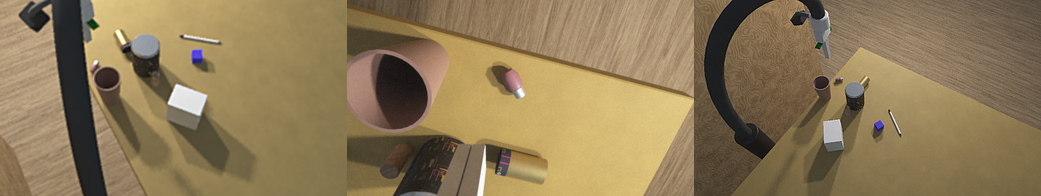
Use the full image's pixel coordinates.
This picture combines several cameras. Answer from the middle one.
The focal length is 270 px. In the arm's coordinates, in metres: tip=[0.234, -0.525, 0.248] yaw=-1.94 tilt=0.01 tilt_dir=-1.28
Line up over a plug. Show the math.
Plug: at (513, 83)
Going straight down, the gripper lands at: (493, 69)
Error right in the image ≈ 0.023 m
Error up in the image ≈ -0.010 m
Image right, in the arm's axes = (cos(yaw), sin(yaw)) = (cos(-1.94), sin(-1.94)) = (-0.361, -0.933)
Image up, in the arm's axes = (-sin(yaw), cos(yaw)) = (0.933, -0.361)
Move = error right × image right + error up × image up = 0.023 × (-0.361, -0.933) + (-0.010) × (0.933, -0.361) = (-0.018, -0.018) m
Target = tip + move = (0.234, -0.525) + (-0.018, -0.018) = (0.216, -0.543) m
Distance to move = √((-0.018)² + (-0.018)²) = 0.025 m
Lined up before the move (within 0.02 m)? 0.025 ≥ 0.02, so no
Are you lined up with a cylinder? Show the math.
Cylinder: at (396, 161)
Going straight down, the gripper lands at: (493, 69)
Error right in the image ≈ -0.112 m
Error up in the image ≈ -0.102 m
Image right, in the arm's axes = (cos(yaw), sin(yaw)) = (cos(-1.94), sin(-1.94)) = (-0.361, -0.933)
Image up, in the arm's axes = (-sin(yaw), cos(yaw)) = (0.933, -0.361)
Move = error right × image right + error up × image up = -0.112 × (-0.361, -0.933) + (-0.102) × (0.933, -0.361) = (-0.055, 0.141) m
Target = tip + move = (0.234, -0.525) + (-0.055, 0.141) = (0.179, -0.384) m
Distance to move = √((-0.055)² + 0.141²) = 0.151 m
Lined up (within 0.02 m)? 0.151 ≥ 0.02, so no
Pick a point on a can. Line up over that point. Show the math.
Can: at (428, 168)
Going straight down, the gripper lands at: (493, 69)
Error right in the image ≈ -0.064 m
Error up in the image ≈ -0.088 m
Image right, in the arm's axes = (cos(yaw), sin(yaw)) = (cos(-1.94), sin(-1.94)) = (-0.361, -0.933)
Image up, in the arm's axes = (-sin(yaw), cos(yaw)) = (0.933, -0.361)
Move = error right × image right + error up × image up = -0.064 × (-0.361, -0.933) + (-0.088) × (0.933, -0.361) = (-0.059, 0.091) m
Target = tip + move = (0.234, -0.525) + (-0.059, 0.091) = (0.175, -0.434) m
Distance to move = √((-0.059)² + 0.091²) = 0.108 m
Lined up before the move (within 0.02 m)? 0.108 ≥ 0.02, so no
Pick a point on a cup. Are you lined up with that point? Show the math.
Cup: at (396, 84)
Going straight down, the gripper lands at: (493, 69)
Error right in the image ≈ -0.095 m
Error up in the image ≈ -0.005 m
Image right, in the arm's axes = (cos(yaw), sin(yaw)) = (cos(-1.94), sin(-1.94)) = (-0.361, -0.933)
Image up, in the arm's axes = (-sin(yaw), cos(yaw)) = (0.933, -0.361)
Move = error right × image right + error up × image up = -0.095 × (-0.361, -0.933) + (-0.005) × (0.933, -0.361) = (0.030, 0.090) m
Target = tip + move = (0.234, -0.525) + (0.030, 0.090) = (0.264, -0.435) m
Distance to move = √(0.030² + 0.090²) = 0.095 m
Lined up (within 0.02 m)? 0.095 ≥ 0.02, so no
